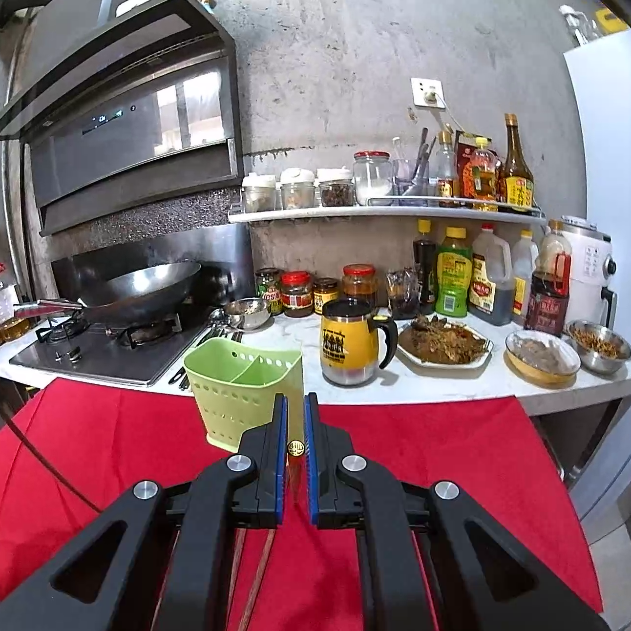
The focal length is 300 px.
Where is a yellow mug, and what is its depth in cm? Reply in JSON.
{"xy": [348, 323], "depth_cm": 46.5}
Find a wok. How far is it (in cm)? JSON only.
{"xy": [142, 297], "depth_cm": 58.2}
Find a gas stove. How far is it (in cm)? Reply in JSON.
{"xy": [136, 356], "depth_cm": 64.9}
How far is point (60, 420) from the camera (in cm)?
43.8
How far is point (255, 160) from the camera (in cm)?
72.1
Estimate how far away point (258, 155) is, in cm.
71.2
